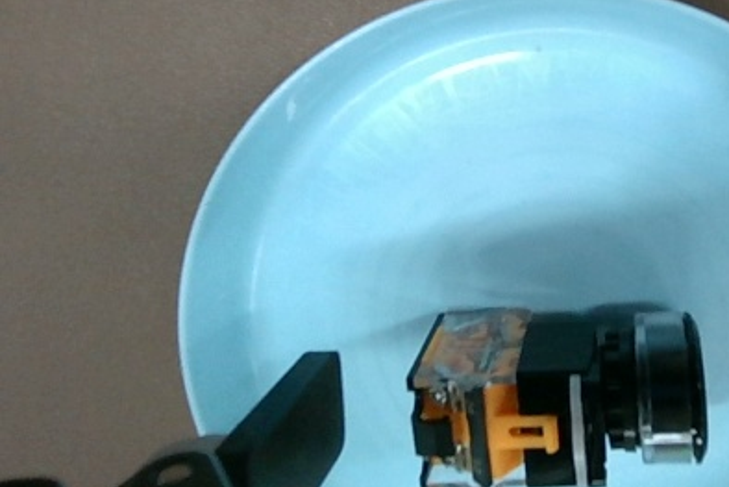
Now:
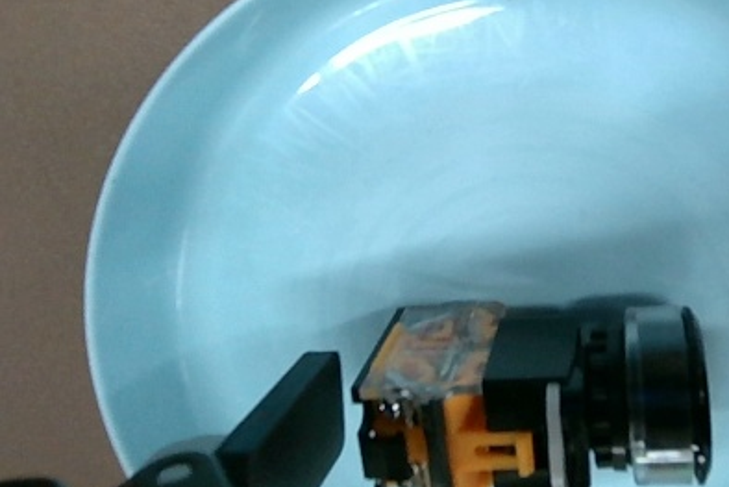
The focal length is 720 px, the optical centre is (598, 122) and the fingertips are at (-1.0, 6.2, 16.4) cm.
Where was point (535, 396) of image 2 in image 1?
[560, 386]
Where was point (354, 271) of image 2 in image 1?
[402, 280]
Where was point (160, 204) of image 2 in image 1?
[241, 227]
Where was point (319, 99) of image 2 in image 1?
[375, 134]
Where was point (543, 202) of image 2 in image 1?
[563, 223]
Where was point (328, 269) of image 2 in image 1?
[380, 278]
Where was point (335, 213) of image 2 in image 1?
[388, 231]
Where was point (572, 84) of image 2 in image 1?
[590, 122]
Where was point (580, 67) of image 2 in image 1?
[596, 108]
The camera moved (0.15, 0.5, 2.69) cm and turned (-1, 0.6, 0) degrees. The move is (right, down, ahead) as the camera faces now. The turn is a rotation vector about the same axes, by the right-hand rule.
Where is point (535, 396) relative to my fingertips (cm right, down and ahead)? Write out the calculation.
Same point in image 1: (560, 386)
Lens distortion: small
Corrected for the turn = (560, 386) rotated by (1, -0.6, 0) degrees = (553, 372)
Disparity in y = 372 - 396 = -24 px
Pixels from centre = 372 - 122 = 250 px
Depth = (focal length · move down - pixels from centre · move ahead) / disparity = (720 · 0.5 - 250 · 2.69) / (-24) = (360 - 672.5) / (-24) = -312.5 / (-24) = 13.0 cm
Right of the camera = (x - centre x) · depth / focal length = (535 - 598) · 13.0 / 720 = -1.1 cm
Down from the camera = (y - centre y) · depth / focal length = (396 - 122) · 13.0 / 720 = 4.9 cm
From the fingertips = (right, down, depth) - fingertips = (-1.1, 4.9, 13.0) - (-1.0, 6.2, 16.4) = (-0.1, -1.3, -3.4) cm
Is that point where the fingertips would close? maybe
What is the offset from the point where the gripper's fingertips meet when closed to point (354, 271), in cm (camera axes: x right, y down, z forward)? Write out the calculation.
Same point in image 1: (402, 280)
Lens distortion: small
Corrected for the turn = (402, 280) rotated by (1, -0.6, 0) degrees = (395, 267)
Disparity in x = 395 - 354 = 41 px
Pixels from centre = 395 - 598 = -203 px
Depth = (focal length · move right - pixels from centre · move ahead) / disparity = (720 · 0.15 - (-203) · 2.69) / 41 = (108 - (-546.07)) / 41 = 654.07 / 41 = 16.0 cm
Right of the camera = (x - centre x) · depth / focal length = (354 - 598) · 16.0 / 720 = -5.4 cm
Down from the camera = (y - centre y) · depth / focal length = (271 - 122) · 16.0 / 720 = 3.3 cm
From the fingertips = (right, down, depth) - fingertips = (-5.4, 3.3, 16.0) - (-1.0, 6.2, 16.4) = (-4.4, -2.9, -0.4) cm
Is that point where the fingertips would close? no
